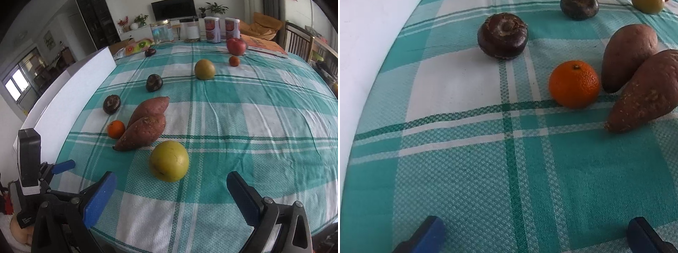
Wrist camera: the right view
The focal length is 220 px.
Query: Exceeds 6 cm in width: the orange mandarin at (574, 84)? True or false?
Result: False
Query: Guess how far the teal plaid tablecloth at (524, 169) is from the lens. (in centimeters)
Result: 12.5 cm
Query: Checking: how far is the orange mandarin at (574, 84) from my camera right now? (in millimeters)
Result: 129 mm
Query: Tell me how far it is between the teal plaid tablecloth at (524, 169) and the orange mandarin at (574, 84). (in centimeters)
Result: 6.1 cm
